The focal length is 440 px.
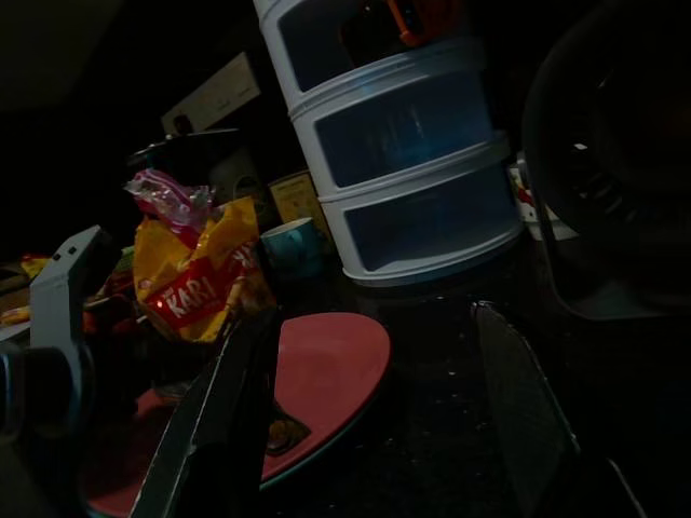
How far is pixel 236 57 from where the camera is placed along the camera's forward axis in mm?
839

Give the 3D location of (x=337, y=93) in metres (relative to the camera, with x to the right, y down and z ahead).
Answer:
(-0.006, -0.156, 0.440)

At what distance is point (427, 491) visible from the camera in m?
0.19

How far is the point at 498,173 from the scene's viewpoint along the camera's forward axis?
502mm

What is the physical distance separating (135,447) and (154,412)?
3.8 cm

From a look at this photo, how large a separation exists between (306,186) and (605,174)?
0.50m

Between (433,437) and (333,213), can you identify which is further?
(333,213)

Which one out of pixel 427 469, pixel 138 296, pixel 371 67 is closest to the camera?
pixel 427 469

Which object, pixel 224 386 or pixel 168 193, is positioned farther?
pixel 168 193

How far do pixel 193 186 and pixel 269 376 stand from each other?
61.8 cm

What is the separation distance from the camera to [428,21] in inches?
15.61

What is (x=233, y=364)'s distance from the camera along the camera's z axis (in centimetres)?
7.9

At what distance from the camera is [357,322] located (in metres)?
0.35

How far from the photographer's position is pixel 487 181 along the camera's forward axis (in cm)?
49.8

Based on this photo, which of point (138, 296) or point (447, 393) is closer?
point (447, 393)

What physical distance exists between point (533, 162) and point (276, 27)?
0.32 m

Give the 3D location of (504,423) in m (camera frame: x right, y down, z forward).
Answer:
(0.033, 0.036, 0.088)

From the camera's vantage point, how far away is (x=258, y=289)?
0.52 metres

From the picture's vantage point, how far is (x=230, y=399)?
7.1 centimetres

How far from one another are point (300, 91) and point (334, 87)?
45 millimetres

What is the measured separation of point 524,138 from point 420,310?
18.3cm

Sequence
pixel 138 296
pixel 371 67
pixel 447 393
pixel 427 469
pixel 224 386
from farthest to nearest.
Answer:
pixel 138 296 → pixel 371 67 → pixel 447 393 → pixel 427 469 → pixel 224 386

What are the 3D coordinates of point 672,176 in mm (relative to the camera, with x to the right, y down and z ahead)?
(181, -39, 237)
